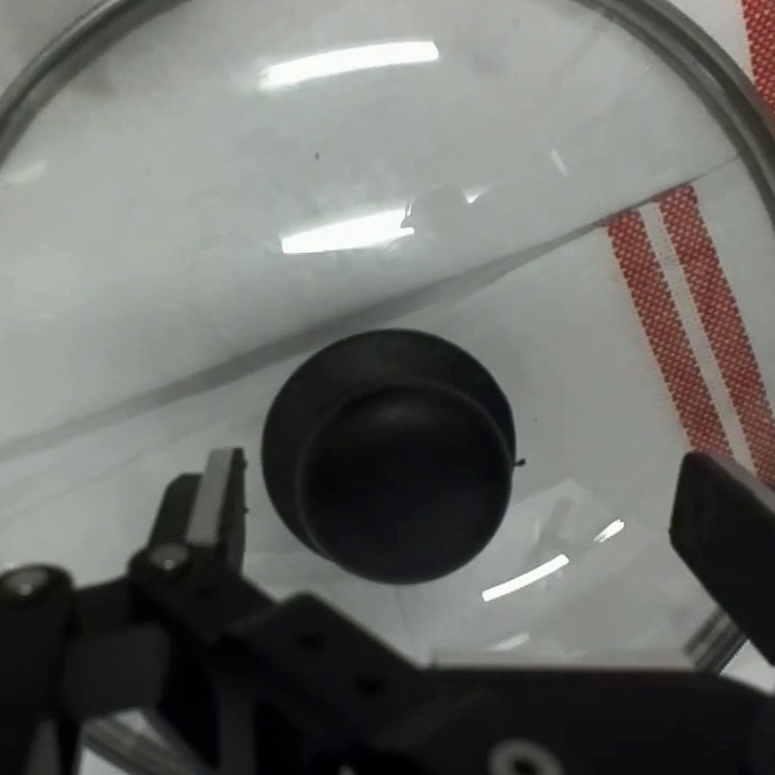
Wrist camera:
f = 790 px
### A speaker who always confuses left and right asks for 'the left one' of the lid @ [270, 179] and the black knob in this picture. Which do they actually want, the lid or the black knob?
the black knob

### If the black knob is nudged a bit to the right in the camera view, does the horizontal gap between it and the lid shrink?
no

